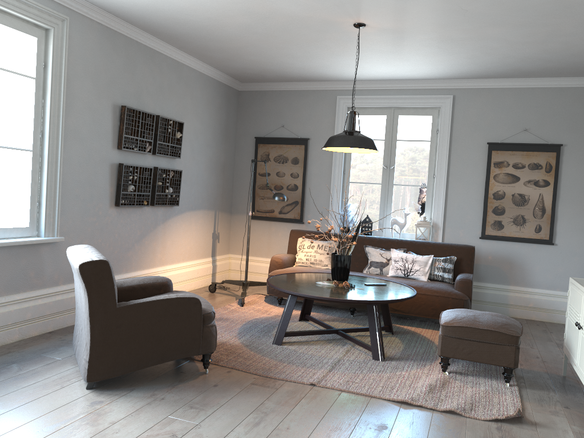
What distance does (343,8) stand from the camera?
3.98m

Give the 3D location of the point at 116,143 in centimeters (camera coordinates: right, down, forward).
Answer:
(-166, -68, 478)

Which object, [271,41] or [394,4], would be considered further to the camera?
[271,41]

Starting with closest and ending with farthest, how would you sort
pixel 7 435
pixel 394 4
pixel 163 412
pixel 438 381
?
pixel 7 435, pixel 163 412, pixel 438 381, pixel 394 4

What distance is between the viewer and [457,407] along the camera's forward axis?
3.05 meters

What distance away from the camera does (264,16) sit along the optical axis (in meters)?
4.29

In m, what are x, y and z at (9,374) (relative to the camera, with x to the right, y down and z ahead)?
(-1.78, 1.00, 3.19)

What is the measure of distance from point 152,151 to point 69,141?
3.70 ft

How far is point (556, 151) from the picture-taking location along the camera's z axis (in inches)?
223

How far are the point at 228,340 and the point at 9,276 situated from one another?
1.74 metres

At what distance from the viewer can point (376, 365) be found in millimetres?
3779

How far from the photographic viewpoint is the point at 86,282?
2.96m

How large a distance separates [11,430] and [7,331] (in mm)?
1483

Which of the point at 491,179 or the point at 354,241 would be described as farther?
the point at 491,179

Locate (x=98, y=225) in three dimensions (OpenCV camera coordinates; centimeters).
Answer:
(-178, 9, 464)

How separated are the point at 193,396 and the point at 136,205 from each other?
8.26ft

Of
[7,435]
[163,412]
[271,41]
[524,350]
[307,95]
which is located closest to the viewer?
[7,435]

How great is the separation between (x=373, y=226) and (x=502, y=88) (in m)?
2.22

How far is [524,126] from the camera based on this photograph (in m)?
5.81

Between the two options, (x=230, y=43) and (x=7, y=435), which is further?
(x=230, y=43)

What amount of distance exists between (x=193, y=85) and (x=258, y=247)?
2335 mm

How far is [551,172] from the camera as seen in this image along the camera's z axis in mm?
5693

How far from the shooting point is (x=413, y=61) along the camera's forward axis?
537 centimetres
